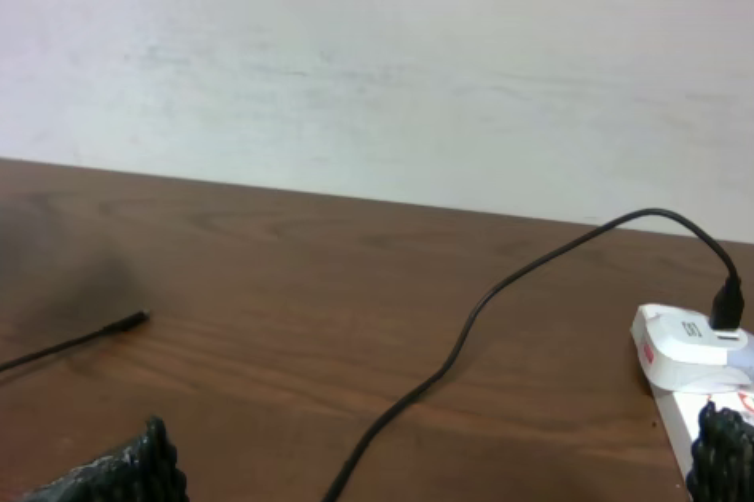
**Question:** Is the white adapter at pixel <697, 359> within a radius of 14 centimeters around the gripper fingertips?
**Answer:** No

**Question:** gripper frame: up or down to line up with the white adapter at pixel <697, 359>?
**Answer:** Down

